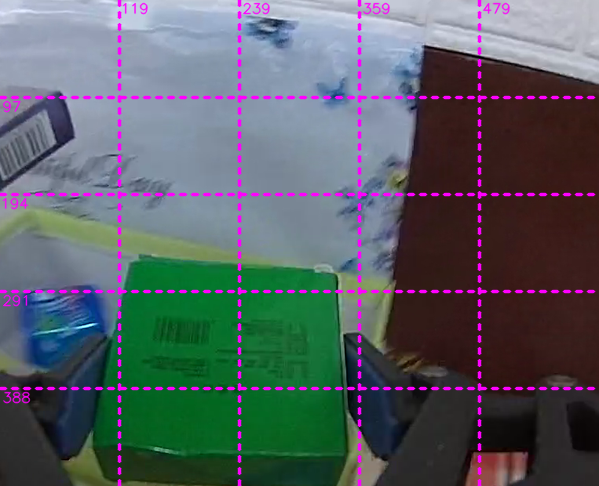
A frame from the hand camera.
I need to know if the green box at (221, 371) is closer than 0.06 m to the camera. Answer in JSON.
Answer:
{"answer": false}
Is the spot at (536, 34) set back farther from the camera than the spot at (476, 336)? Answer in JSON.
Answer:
{"answer": false}
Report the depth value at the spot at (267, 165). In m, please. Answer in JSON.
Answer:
{"answer_m": 0.373}
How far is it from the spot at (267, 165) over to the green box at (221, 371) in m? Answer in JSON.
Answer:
{"answer_m": 0.258}
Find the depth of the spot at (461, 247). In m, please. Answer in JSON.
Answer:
{"answer_m": 0.371}
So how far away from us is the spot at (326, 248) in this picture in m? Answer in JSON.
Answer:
{"answer_m": 0.388}
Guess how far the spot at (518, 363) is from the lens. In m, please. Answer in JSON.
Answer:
{"answer_m": 0.396}
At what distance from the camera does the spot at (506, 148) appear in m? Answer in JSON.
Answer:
{"answer_m": 0.341}
